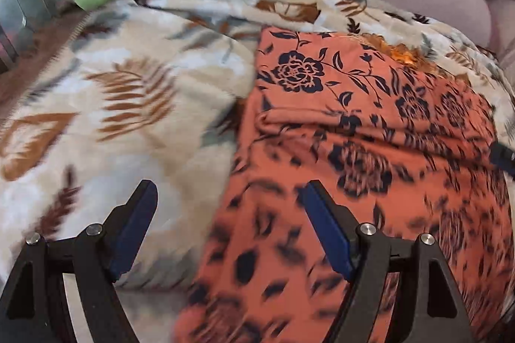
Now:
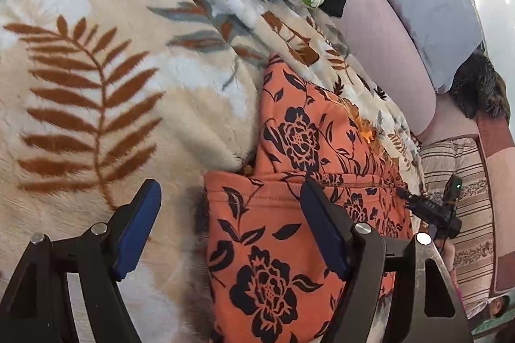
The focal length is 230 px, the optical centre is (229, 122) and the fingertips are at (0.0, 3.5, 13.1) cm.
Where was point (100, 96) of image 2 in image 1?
[143, 90]
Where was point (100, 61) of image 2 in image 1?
[141, 74]
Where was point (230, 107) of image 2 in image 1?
[231, 70]
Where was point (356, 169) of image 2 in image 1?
[380, 83]
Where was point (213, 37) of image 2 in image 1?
[209, 35]
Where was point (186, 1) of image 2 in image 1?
[186, 23]
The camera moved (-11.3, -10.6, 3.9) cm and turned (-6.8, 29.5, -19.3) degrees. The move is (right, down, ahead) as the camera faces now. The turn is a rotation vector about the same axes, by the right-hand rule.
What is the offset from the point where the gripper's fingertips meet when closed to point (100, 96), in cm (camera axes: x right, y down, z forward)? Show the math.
In image 1: (143, 90)
Lens distortion: noticeable, but triangulation still works here
Without the rotation = (143, 90) rotated by (6.8, -29.5, 19.3) degrees = (-17, -26)
Parallax in y = -26 - 96 = -122 px
Pixels from centre = -26 - 122 = -148 px
Depth = (focal length × move down - pixels from centre × move ahead) / parallax = (230 × (-10.6) - (-148) × 3.9) / (-122) = (-2438 - (-577.2)) / (-122) = -1860.8 / (-122) = 15.3 cm
Right of the camera ≈ -9.7 cm
Down from the camera ≈ -2.0 cm
From the fingertips = (right, down, depth) - fingertips = (-9.7, -2.0, 15.3) - (0.0, 3.5, 13.1) = (-9.7, -5.5, 2.2) cm
Between the fingers? no
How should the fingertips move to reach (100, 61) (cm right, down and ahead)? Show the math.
In image 1: (141, 74)
Lens distortion: noticeable, but triangulation still works here
Without the rotation = (141, 74) rotated by (6.8, -29.5, 19.3) degrees = (-13, -50)
Parallax in x = -13 - 100 = -113 px
Pixels from centre = -13 - 229 = -242 px
Depth = (focal length × move right - pixels from centre × move ahead) / parallax = (230 × (-11.3) - (-242) × 3.9) / (-113) = (-2599 - (-943.8)) / (-113) = -1655.2 / (-113) = 14.6 cm
Right of the camera ≈ -9.4 cm
Down from the camera ≈ -4.6 cm
From the fingertips = (right, down, depth) - fingertips = (-9.4, -4.6, 14.6) - (0.0, 3.5, 13.1) = (-9.4, -8.1, 1.5) cm
Between the fingers? no
